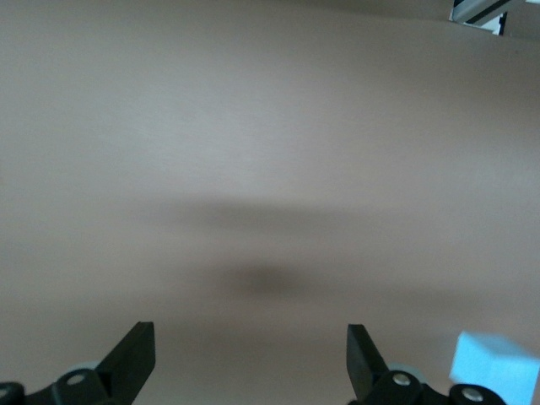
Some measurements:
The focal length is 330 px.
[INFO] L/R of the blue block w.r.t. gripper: Right
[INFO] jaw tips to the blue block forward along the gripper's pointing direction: 7.8in
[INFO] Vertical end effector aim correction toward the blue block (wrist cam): Down
